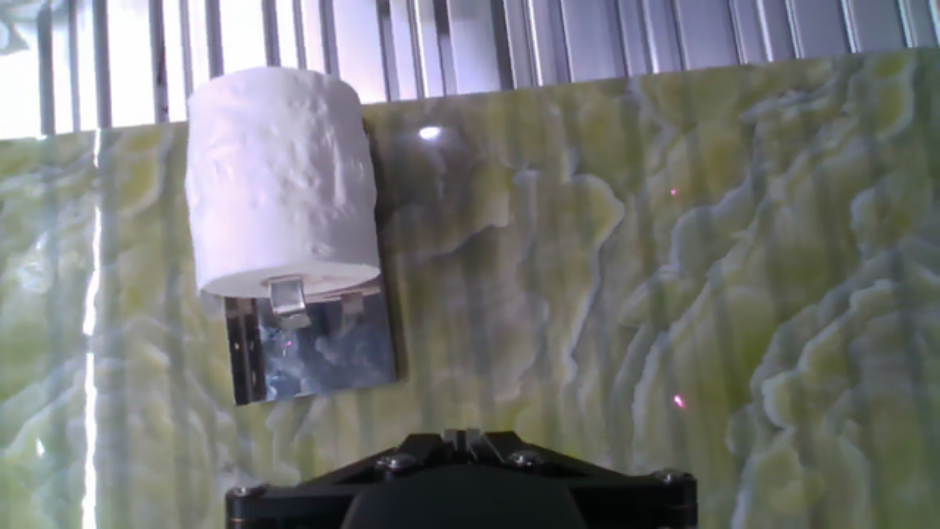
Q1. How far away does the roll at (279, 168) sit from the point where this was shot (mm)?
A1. About 333 millimeters.

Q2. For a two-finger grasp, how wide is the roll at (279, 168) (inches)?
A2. I'd estimate 3.9 inches.

